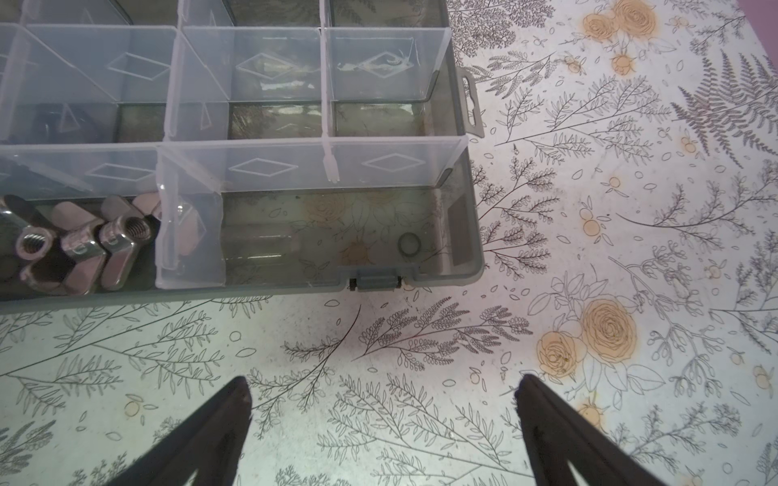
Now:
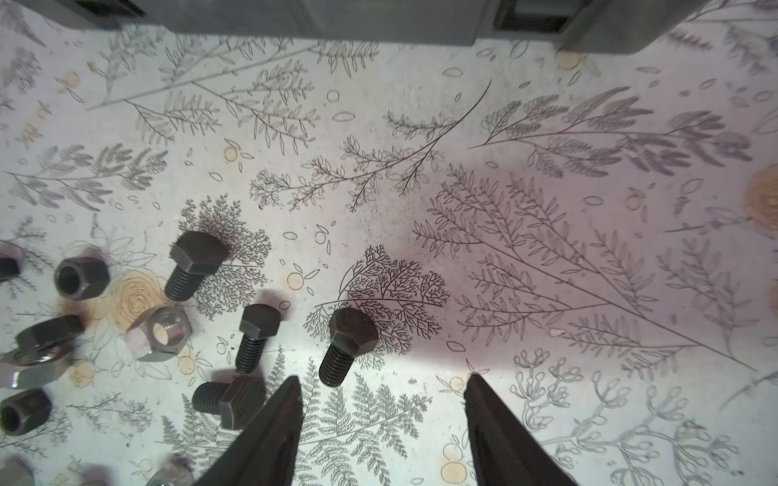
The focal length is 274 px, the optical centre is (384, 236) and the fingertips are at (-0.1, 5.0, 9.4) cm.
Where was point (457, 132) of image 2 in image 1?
[342, 349]
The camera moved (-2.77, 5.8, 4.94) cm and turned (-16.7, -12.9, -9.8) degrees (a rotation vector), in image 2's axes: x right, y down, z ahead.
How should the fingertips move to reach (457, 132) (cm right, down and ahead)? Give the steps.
Match in image 1: (342, 349)
Lens distortion: small, but non-square pixels can throw off triangulation
Depth ≈ 13.1 cm
Right of the camera ≈ 3.5 cm
Down from the camera ≈ -4.7 cm
Offset = (right, down, depth) - fingertips = (3.5, -4.7, 13.1) - (-0.1, 5.0, 9.4) = (3.6, -9.7, 3.7) cm
Would closing now pinch that exact spot? no
